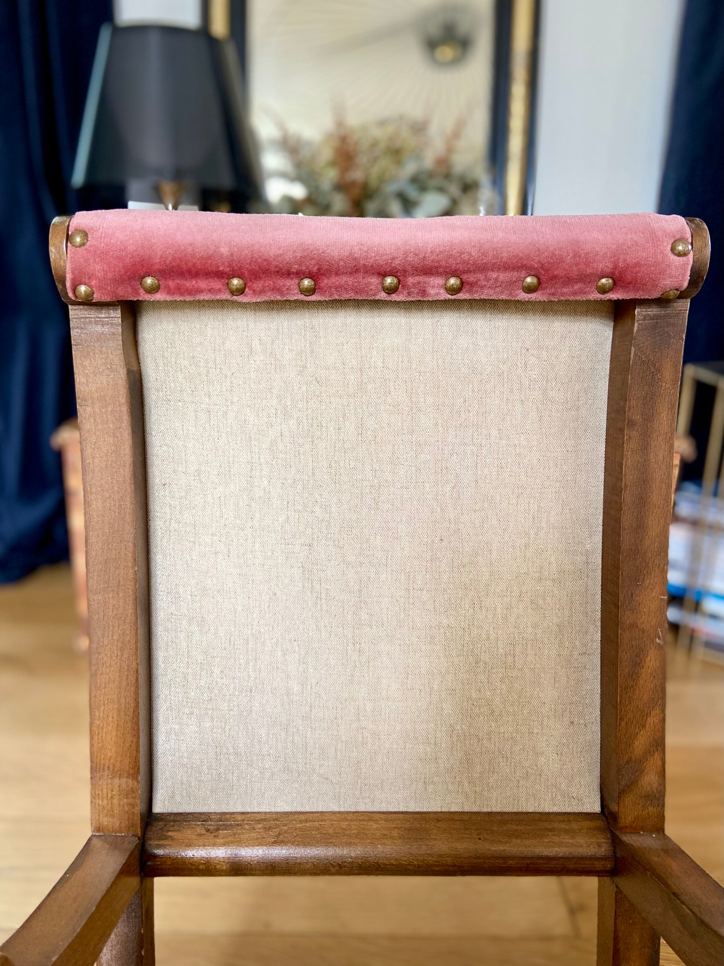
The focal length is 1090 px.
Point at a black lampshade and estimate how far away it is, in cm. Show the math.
Pixel: (167, 113)
Opposite edges: (91, 74), (258, 161)
Apparent span = sqrt((258 - 91)^2 + (161 - 74)^2) = 188 px
Physical span: about 30.0 cm
Distance from the camera = focal length * physical span / apparent span = 1090 * 30.0 / 188 = 173.9 cm
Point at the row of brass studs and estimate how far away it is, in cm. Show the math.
Pixel: (387, 281)
Opposite edges: (78, 286), (677, 291)
Apparent span = sqrt((677 - 78)^2 + (291 - 286)^2) = 599 px
Physical span: about 42.7 cm
Distance from the camera = focal length * physical span / apparent span = 1090 * 42.7 / 599 = 77.7 cm
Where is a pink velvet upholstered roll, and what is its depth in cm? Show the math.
Pixel: (376, 258)
Opposite edges: (71, 253), (689, 258)
Apparent span = sqrt((689 - 71)^2 + (258 - 253)^2) = 618 px
Physical span: about 43.8 cm
Distance from the camera = focal length * physical span / apparent span = 1090 * 43.8 / 618 = 77.3 cm
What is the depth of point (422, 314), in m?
0.829
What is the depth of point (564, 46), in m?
2.203
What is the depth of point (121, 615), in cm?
82.8
